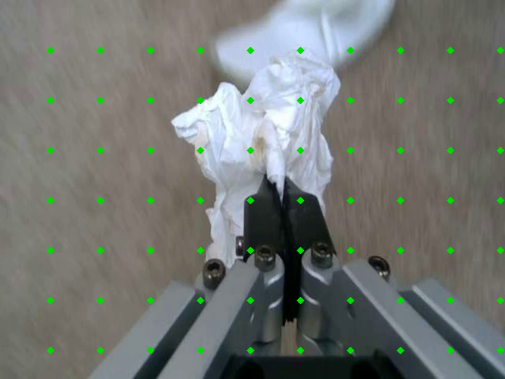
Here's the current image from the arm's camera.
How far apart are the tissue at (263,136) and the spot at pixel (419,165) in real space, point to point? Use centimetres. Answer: 19.0
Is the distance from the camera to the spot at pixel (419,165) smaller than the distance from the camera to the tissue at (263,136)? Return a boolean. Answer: False
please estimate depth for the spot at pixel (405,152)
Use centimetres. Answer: 25.8
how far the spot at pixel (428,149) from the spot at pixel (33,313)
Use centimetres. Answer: 35.6
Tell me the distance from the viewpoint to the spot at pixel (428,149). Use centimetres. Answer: 26.1
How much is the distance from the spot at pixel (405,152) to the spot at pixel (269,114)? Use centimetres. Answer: 18.1
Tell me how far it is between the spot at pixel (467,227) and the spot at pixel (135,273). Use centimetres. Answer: 28.0
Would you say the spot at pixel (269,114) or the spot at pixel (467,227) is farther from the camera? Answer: spot at pixel (467,227)
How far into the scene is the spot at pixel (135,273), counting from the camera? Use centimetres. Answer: 19.5
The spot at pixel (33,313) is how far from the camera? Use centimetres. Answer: 18.0
